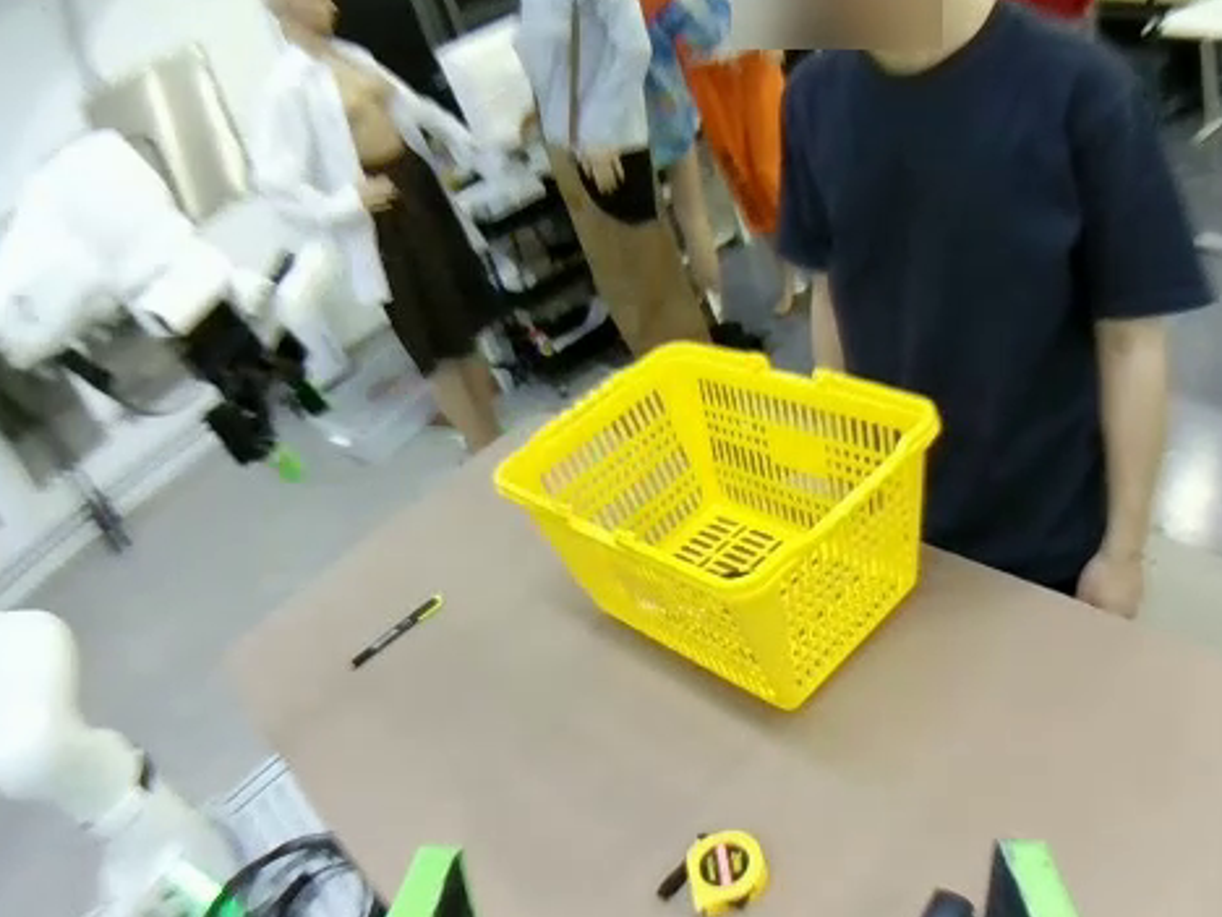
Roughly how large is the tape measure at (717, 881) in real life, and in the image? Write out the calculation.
Physical size: about 6.9 cm
Edge pixels: (695, 910), (751, 838)
Size in the image = sqrt((751 - 695)^2 + (910 - 838)^2) = 91 px
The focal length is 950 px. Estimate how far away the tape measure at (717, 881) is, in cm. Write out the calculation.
Depth = focal length * physical size / size in the image = 950 * 6.9 / 91 = 72.0 cm
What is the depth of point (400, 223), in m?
2.24
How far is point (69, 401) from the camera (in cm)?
355.9
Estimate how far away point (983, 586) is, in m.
0.85
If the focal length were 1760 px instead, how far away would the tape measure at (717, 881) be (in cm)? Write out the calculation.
Depth = focal length * physical size / size in the image = 1760 * 6.9 / 91 = 133.5 cm
